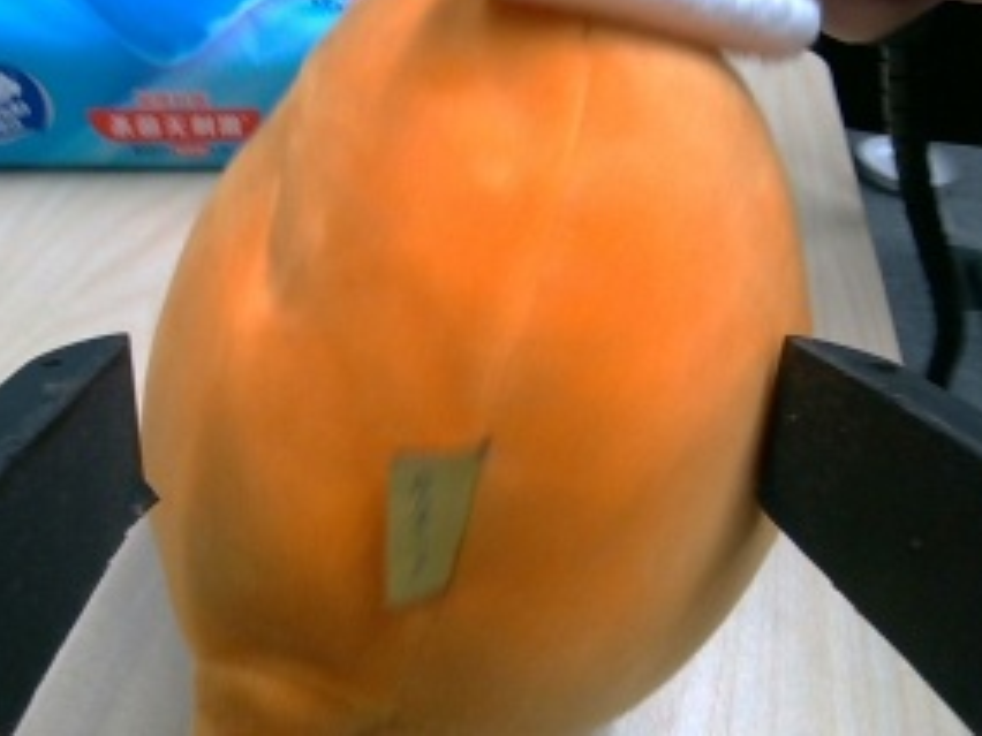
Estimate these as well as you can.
Question: If the camera rolled a half turn around its lens axis, which side of the image would the pack be on, left or right?
[A] left
[B] right
Answer: B

Question: If the pack and the fruit at (482,357) swapped places, which way would the fruit at (482,357) have to move across the image, left or right?
[A] right
[B] left
Answer: B

Question: Towing the pack and the fruit at (482,357) away from the lens together, is the pack the trailing one?
[A] yes
[B] no
Answer: B

